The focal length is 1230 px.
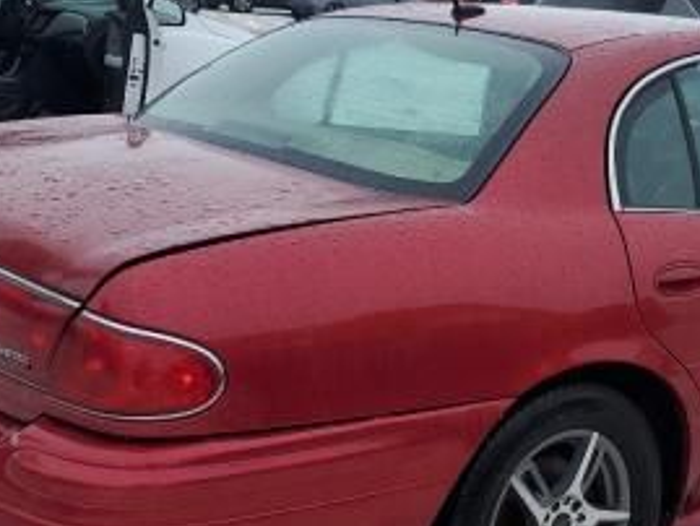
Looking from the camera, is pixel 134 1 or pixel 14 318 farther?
pixel 134 1

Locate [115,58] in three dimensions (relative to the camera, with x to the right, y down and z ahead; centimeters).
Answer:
(-107, -95, 608)

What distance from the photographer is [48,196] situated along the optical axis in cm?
262

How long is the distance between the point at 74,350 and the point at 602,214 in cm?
118

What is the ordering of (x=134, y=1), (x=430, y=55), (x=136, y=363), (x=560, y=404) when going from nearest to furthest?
(x=136, y=363), (x=560, y=404), (x=430, y=55), (x=134, y=1)

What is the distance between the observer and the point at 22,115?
23.0 ft

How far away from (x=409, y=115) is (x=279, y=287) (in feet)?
2.90

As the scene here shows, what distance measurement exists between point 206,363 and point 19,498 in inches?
16.4

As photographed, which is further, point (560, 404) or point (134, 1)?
point (134, 1)

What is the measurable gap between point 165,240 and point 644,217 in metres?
1.12

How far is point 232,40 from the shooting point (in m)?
7.26

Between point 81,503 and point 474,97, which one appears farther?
point 474,97

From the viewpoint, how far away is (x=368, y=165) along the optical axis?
2.85 m

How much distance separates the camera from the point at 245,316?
7.40 ft

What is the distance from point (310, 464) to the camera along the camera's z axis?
2.32 m

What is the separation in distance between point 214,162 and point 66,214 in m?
0.50

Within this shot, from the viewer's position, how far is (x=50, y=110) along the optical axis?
703cm

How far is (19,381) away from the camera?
2.38 m

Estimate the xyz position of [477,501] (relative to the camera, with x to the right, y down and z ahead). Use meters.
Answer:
(0.27, 0.50, 2.57)

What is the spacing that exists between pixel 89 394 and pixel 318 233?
0.51m

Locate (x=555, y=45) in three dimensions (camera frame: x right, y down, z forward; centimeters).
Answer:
(51, -54, 305)

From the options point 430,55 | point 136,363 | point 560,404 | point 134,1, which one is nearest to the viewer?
point 136,363

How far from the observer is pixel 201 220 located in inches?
95.9
